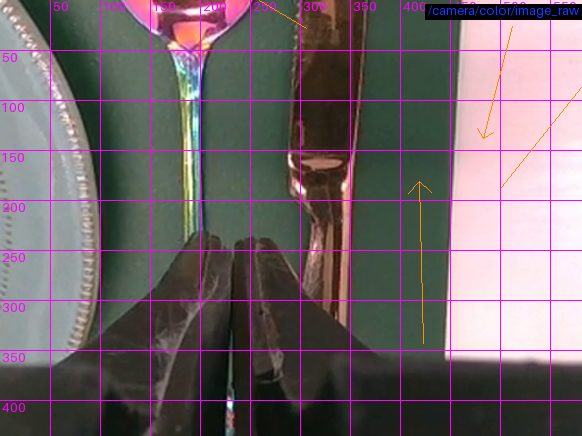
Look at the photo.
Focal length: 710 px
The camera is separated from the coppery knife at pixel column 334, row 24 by 19.6cm.
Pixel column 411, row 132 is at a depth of 21.2cm.
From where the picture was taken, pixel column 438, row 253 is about 22.8cm away.
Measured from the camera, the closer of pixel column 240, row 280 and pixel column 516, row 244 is pixel column 240, row 280.
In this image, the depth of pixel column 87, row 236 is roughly 19.6cm.
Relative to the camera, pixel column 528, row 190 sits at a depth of 22.3cm.
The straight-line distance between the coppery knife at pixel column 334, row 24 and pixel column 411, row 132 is 4.1cm.
